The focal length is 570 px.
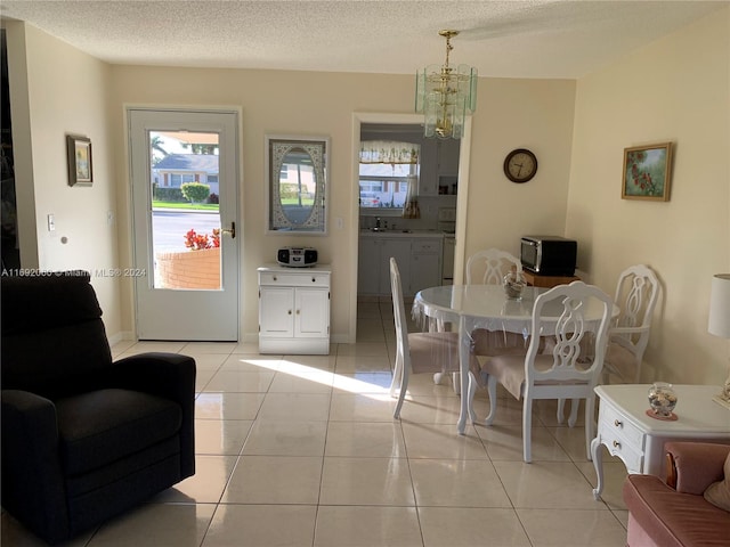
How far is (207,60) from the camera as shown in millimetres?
4430

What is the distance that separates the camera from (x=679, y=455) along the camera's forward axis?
79.3 inches

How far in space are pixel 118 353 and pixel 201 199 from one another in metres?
1.45

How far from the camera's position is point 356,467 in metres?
2.93

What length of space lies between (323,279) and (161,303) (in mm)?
1500

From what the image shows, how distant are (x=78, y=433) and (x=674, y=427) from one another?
228 centimetres

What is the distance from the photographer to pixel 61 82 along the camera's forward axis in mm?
3934

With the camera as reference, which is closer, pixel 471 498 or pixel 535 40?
pixel 471 498

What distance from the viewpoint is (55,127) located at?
152 inches

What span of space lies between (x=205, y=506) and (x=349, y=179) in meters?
3.07

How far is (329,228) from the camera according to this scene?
4.99 metres

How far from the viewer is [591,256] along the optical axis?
4547mm

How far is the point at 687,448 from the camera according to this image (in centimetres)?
204

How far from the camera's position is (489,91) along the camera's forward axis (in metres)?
4.82

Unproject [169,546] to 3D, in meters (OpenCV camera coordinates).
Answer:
(-0.78, 1.09, 2.28)

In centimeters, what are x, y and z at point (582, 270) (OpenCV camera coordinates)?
(180, -2, 471)

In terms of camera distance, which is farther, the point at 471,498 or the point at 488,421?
the point at 488,421

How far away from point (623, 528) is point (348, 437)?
4.84ft

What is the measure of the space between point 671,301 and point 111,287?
424 cm

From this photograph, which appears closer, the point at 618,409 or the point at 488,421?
the point at 618,409

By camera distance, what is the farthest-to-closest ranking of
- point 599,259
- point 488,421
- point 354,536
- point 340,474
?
point 599,259 > point 488,421 > point 340,474 > point 354,536

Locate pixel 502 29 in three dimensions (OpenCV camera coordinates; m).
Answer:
(0.81, -1.45, 3.37)

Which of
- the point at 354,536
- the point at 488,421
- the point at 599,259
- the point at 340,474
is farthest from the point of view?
the point at 599,259
